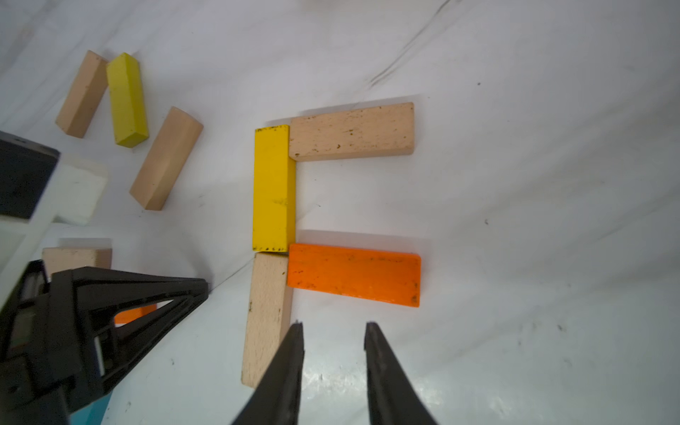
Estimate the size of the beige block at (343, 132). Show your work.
Real span: about 8.6 cm
Edges: (290, 136), (414, 128)
Span in the image = sqrt((414 - 290)^2 + (136 - 128)^2) = 124 px
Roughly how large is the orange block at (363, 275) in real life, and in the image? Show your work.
Real span: about 8.7 cm
Edges: (288, 269), (419, 280)
Span in the image = sqrt((419 - 288)^2 + (280 - 269)^2) = 131 px
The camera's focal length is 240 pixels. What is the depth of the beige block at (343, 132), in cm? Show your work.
Distance = focal length * real span / span in the image = 240 * 8.6 / 124 = 16.6 cm
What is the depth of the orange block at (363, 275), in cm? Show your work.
Distance = focal length * real span / span in the image = 240 * 8.7 / 131 = 15.9 cm
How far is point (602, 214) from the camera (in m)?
0.132
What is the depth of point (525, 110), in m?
0.146
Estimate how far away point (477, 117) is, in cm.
15.3
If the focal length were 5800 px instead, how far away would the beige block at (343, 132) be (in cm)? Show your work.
Distance = focal length * real span / span in the image = 5800 * 8.6 / 124 = 402.3 cm
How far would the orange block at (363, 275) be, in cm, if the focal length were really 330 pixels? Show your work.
Distance = focal length * real span / span in the image = 330 * 8.7 / 131 = 21.9 cm
